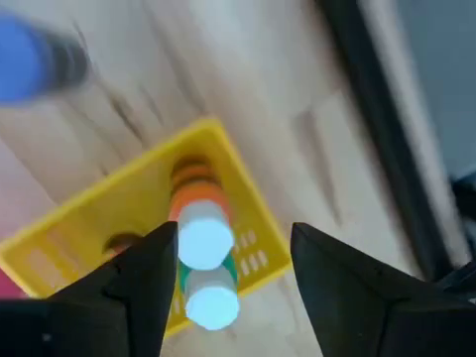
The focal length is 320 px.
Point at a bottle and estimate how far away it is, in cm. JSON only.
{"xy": [199, 204], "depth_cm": 15.3}
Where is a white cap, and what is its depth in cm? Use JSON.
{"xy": [206, 234], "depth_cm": 14.2}
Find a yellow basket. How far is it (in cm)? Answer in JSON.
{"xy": [54, 252], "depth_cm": 22.1}
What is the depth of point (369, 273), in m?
0.068
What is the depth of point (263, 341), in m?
0.299
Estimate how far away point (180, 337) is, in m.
0.290
